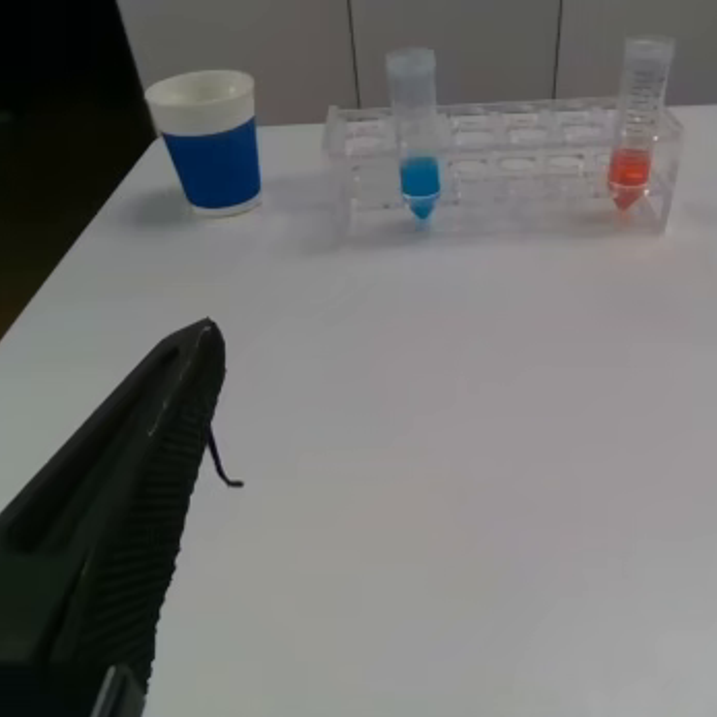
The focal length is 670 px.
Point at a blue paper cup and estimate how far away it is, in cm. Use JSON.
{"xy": [201, 102], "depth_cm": 45.5}
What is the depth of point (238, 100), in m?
0.467
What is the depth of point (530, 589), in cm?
27.1
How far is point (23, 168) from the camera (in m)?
2.538
